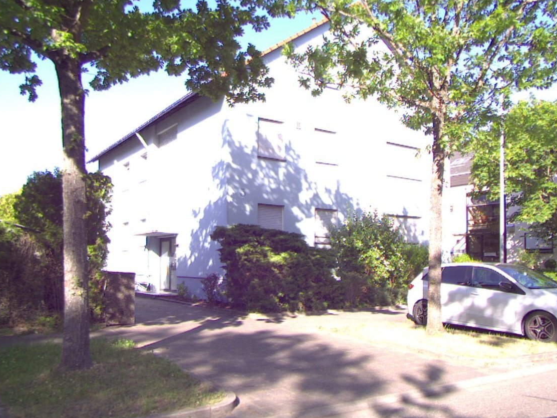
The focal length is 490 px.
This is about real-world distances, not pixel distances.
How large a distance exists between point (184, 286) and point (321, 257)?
571cm

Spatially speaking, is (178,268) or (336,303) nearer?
(336,303)

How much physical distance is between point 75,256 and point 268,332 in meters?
4.70

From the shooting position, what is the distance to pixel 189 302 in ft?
49.0

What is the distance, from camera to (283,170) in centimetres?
1688

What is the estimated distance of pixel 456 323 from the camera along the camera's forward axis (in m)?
12.0

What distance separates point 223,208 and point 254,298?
12.0 ft

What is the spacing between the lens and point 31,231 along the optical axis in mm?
9505

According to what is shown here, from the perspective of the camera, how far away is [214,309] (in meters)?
13.3

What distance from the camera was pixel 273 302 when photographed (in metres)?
13.0

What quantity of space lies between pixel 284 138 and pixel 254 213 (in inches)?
110

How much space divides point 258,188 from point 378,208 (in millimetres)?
5646

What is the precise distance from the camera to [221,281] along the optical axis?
15437 millimetres

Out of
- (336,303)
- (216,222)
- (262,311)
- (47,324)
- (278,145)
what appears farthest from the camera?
(278,145)

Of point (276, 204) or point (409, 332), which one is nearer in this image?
point (409, 332)

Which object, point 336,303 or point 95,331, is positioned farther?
point 336,303

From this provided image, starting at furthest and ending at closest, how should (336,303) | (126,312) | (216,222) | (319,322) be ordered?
1. (216,222)
2. (336,303)
3. (319,322)
4. (126,312)

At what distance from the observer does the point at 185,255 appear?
57.7 ft

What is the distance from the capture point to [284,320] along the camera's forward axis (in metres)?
11.4

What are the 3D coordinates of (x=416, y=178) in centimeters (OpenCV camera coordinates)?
(566, -117, 2104)

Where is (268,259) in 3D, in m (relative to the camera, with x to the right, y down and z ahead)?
(-0.28, 1.25, 12.61)

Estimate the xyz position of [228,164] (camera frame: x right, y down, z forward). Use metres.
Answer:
(-1.60, -1.35, 15.61)

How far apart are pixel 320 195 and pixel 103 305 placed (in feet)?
31.4
